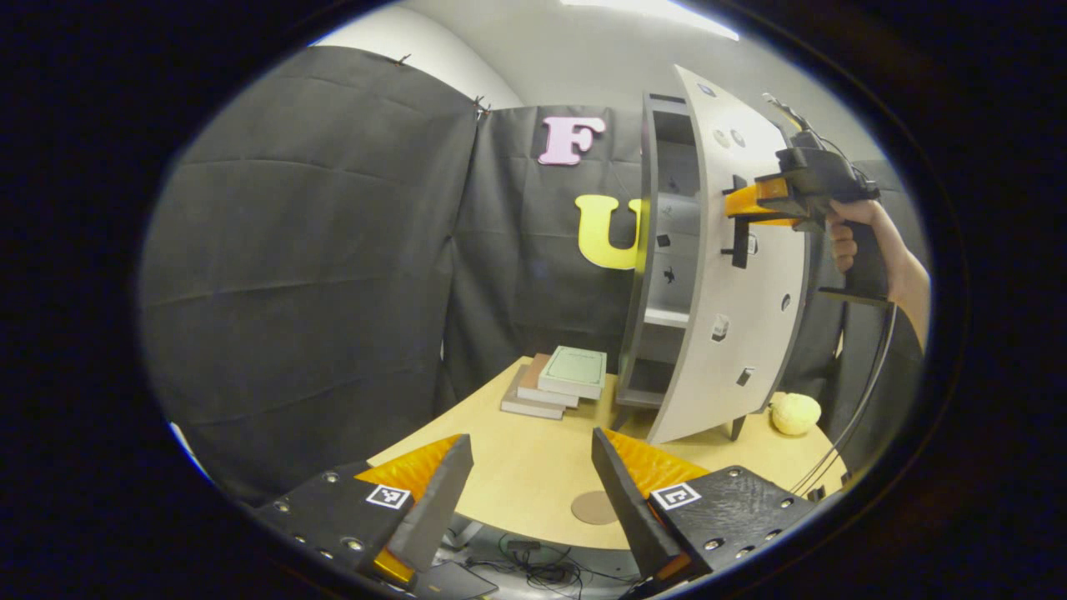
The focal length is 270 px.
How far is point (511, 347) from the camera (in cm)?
107.0
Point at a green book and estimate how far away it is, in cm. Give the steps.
Location: (576, 369)
Endpoints: (544, 366), (605, 376)
Size in the image = √((605 - 544)² + (376 - 366)²) = 62 px
Actual size ≈ 16.9 cm
Depth = focal length × actual size / size in the image = 270 × 16.9 / 62 = 73.6 cm
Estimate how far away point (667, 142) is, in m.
0.64
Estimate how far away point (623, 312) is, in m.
0.93
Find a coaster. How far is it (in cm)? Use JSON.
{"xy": [590, 498], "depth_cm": 35.5}
